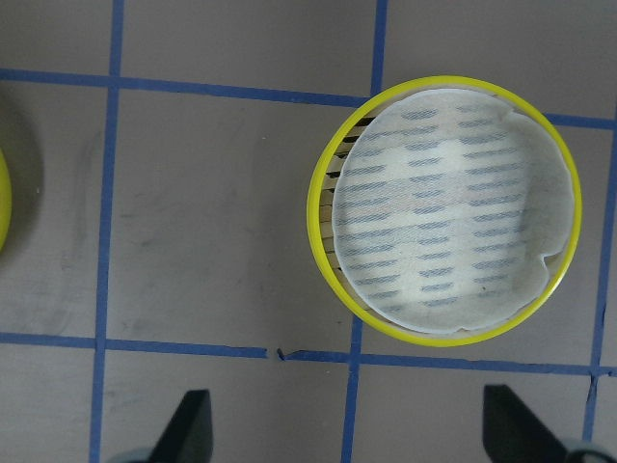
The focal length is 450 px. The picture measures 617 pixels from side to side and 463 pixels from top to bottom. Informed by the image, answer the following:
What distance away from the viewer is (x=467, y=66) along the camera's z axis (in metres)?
0.411

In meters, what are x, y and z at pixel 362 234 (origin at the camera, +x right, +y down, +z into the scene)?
(0.043, 0.006, 0.393)

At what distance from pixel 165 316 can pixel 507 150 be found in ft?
1.128

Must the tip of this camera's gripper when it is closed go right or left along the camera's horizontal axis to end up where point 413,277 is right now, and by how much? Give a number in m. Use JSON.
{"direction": "right", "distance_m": 0.077}

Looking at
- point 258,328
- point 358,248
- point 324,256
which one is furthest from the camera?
point 258,328

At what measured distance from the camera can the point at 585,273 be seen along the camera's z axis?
42.8 centimetres

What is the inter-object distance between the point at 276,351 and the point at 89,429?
0.190m

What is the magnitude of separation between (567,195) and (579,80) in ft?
0.423

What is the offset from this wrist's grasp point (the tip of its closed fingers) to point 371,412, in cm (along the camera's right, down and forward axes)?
(4.4, 11.6, 26.8)

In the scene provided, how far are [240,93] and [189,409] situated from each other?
32.7 cm

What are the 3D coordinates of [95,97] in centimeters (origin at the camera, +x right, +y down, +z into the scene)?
(-19.6, -11.7, 39.8)

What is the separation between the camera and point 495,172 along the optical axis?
396mm

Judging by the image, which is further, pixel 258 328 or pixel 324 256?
pixel 258 328

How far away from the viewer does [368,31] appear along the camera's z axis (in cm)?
40.6

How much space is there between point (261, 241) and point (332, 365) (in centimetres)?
13.5

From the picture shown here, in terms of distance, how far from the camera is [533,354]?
43.1cm

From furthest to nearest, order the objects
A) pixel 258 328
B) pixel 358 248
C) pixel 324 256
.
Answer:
pixel 258 328 → pixel 358 248 → pixel 324 256

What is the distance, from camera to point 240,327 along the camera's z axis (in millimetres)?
417

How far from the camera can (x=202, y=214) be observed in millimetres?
409

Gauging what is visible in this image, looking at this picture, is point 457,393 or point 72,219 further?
point 457,393

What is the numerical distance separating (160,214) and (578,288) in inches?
15.87

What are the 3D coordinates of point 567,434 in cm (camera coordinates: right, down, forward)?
(25.0, 20.4, 43.7)

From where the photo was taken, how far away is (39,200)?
15.82 inches

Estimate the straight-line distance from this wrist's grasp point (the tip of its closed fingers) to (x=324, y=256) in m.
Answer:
0.197

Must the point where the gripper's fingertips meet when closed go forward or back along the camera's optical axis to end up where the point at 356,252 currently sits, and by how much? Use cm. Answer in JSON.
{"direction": "forward", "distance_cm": 23.3}

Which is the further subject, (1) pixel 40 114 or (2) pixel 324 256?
(1) pixel 40 114

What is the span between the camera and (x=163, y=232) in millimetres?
408
